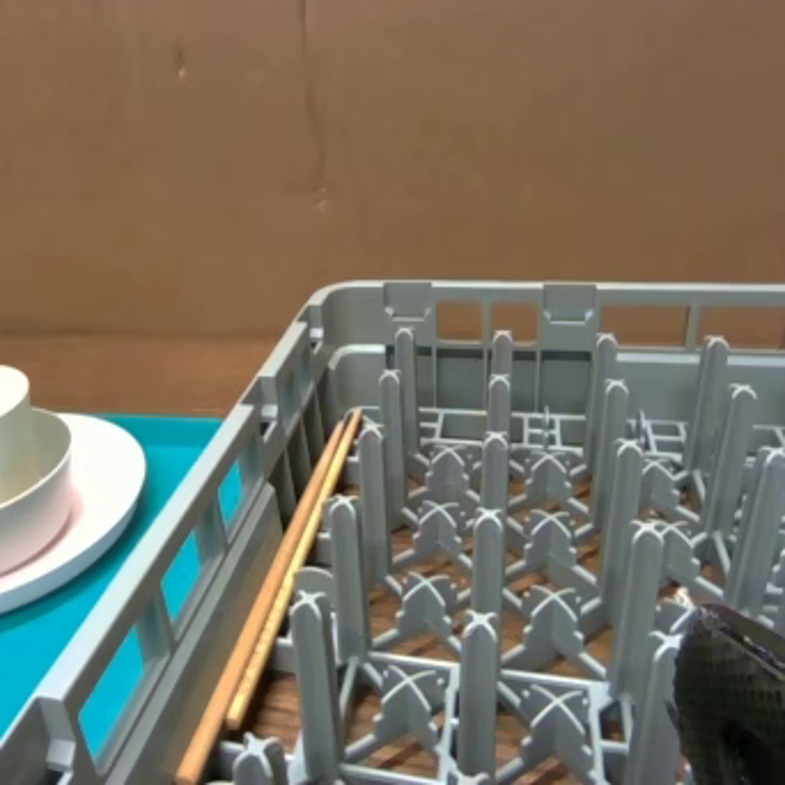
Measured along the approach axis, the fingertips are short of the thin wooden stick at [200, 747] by eleven centimetres.
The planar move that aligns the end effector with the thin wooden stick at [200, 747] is four centimetres to the left and sixteen centimetres down.
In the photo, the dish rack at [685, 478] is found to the right of the gripper.
